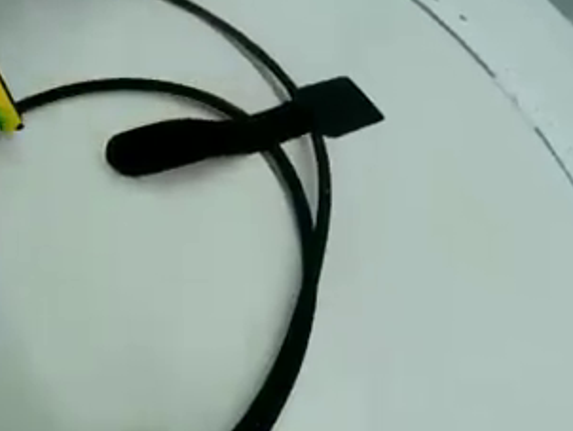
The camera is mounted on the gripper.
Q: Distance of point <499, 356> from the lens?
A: approximately 16.9 centimeters
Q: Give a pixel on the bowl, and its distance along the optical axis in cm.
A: not in the image
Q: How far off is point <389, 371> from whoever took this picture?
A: approximately 14.8 centimeters
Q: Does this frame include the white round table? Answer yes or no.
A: yes
